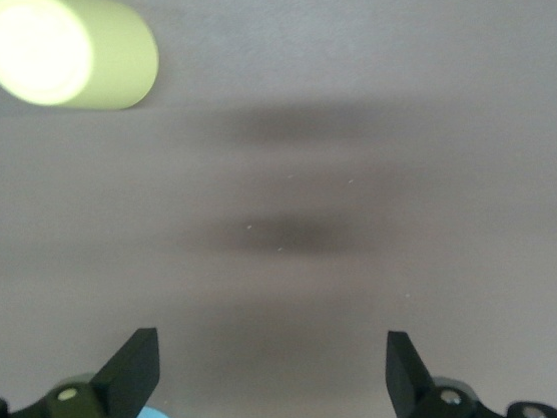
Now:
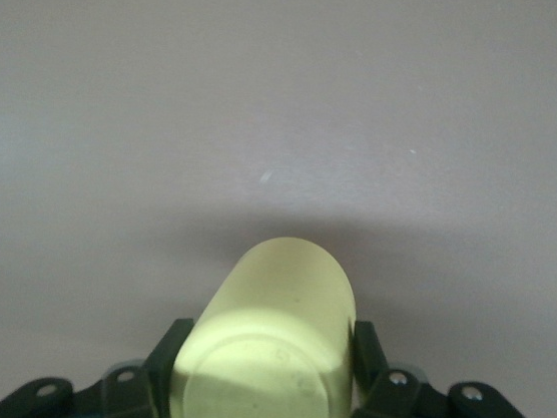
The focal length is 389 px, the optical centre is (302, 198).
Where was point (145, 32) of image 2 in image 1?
out of view
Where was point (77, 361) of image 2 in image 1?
out of view
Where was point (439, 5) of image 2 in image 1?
out of view
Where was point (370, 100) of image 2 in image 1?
out of view
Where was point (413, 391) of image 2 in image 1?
on the gripper
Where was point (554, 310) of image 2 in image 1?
[304, 2]
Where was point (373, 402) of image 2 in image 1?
on the gripper
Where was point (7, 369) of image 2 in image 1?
out of view
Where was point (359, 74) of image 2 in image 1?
out of view
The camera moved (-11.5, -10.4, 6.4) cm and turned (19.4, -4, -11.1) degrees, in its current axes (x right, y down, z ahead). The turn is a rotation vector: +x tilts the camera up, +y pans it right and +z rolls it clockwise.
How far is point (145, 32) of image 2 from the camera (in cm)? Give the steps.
In image 1: out of view, so can't triangulate
Depth by eye ≈ 25.4 cm
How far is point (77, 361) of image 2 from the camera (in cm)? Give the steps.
In image 1: out of view, so can't triangulate
Depth by eye ≈ 25.1 cm
